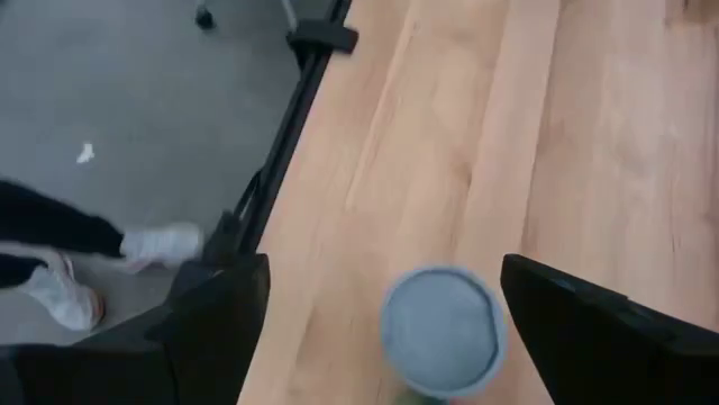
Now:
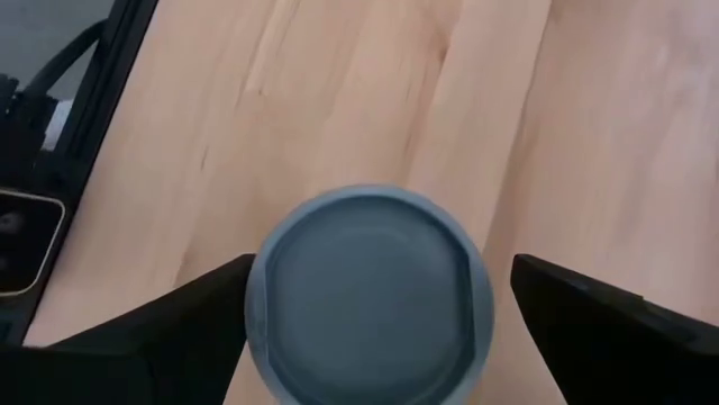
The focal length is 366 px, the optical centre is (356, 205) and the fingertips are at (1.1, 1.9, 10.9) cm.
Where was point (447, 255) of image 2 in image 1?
[481, 298]
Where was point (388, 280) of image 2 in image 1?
[450, 314]
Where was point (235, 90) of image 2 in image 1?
[338, 207]
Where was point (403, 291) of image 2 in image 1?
[459, 319]
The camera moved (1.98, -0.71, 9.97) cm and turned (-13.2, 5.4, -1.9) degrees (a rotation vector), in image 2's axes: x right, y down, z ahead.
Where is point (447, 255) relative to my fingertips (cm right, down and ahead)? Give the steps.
Match in image 1: (481, 298)
Lens distortion: small
Corrected for the turn = (481, 298) rotated by (13.2, -5.4, 1.9) degrees = (439, 214)
Disparity in y = 214 - 255 = -41 px
Pixels from centre = 214 - 205 = 9 px
Depth = (focal length · move down - pixels from centre · move ahead) / disparity = (366 · (-0.71) - 9 · 9.97) / (-41) = (-259.86 - 89.73) / (-41) = -349.59 / (-41) = 8.5 cm
Right of the camera = (x - centre x) · depth / focal length = (447 - 356) · 8.5 / 366 = 2.1 cm
Down from the camera = (y - centre y) · depth / focal length = (255 - 205) · 8.5 / 366 = 1.2 cm
Offset = (right, down, depth) - fingertips = (2.1, 1.2, 8.5) - (1.1, 1.9, 10.9) = (1.0, -0.7, -2.4) cm
Would closing now pinch that exact spot? maybe
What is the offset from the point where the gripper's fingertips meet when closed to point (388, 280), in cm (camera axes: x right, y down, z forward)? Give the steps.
Match in image 1: (450, 314)
Lens distortion: small
Corrected for the turn = (450, 314) rotated by (13.2, -5.4, 1.9) degrees = (409, 228)
Disparity in y = 228 - 280 = -52 px
Pixels from centre = 228 - 205 = 23 px
Depth = (focal length · move down - pixels from centre · move ahead) / disparity = (366 · (-0.71) - 23 · 9.97) / (-52) = (-259.86 - 229.31) / (-52) = -489.17 / (-52) = 9.4 cm
Right of the camera = (x - centre x) · depth / focal length = (388 - 356) · 9.4 / 366 = 0.8 cm
Down from the camera = (y - centre y) · depth / focal length = (280 - 205) · 9.4 / 366 = 1.9 cm
Offset = (right, down, depth) - fingertips = (0.8, 1.9, 9.4) - (1.1, 1.9, 10.9) = (-0.3, 0.0, -1.5) cm
Would closing now pinch that exact spot? yes
